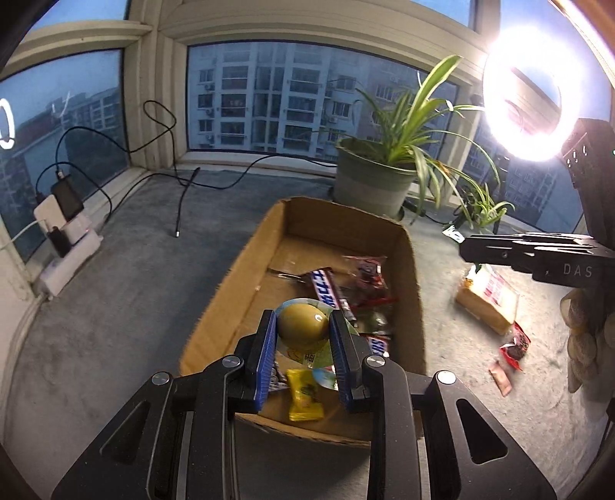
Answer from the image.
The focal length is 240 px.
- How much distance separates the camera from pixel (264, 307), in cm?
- approximately 24.4 cm
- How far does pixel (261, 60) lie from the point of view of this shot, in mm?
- approximately 382 mm
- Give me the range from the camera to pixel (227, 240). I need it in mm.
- approximately 323 mm
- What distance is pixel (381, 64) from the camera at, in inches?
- approximately 14.4 in
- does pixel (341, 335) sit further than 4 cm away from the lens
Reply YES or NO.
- YES
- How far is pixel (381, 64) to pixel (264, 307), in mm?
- approximately 523 mm
